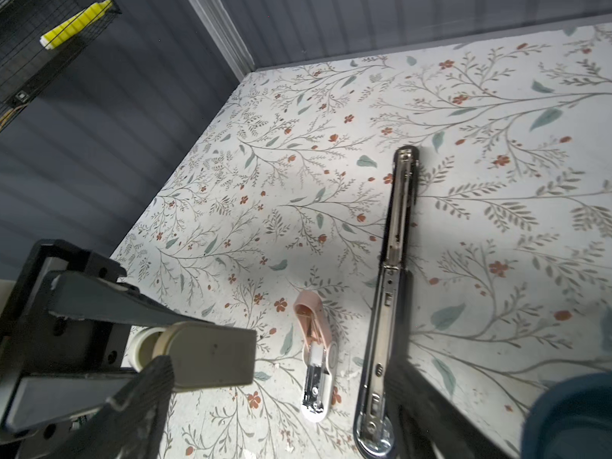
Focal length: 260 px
**Question:** The long black stapler seen at (391,278) nearer to the lens than the surface at (101,423)? True or false?
**Answer:** False.

**Question:** how far away is the long black stapler seen at (391,278) from the surface at (187,438)
In cm, please.
**Answer:** Just about 27.8 centimetres.

**Question:** What distance is the surface at (374,331) from the camera at (cm)?
**Answer:** Depth: 23.5 centimetres.

**Question:** How far is the surface at (217,124) beyond the surface at (187,438) as seen from the camera (cm)?
**Answer:** That's about 34.0 centimetres.

**Question:** Compared with the surface at (577,404), is the surface at (535,226) closer to the camera? True or false?
**Answer:** False.

**Question:** So how far away from us is the surface at (477,300) in this picture (cm)?
**Answer:** 24.0 centimetres or so.

**Question:** Distance of the surface at (577,404) relative to the surface at (101,423) (cm)?
**Answer:** That's roughly 22.0 centimetres.

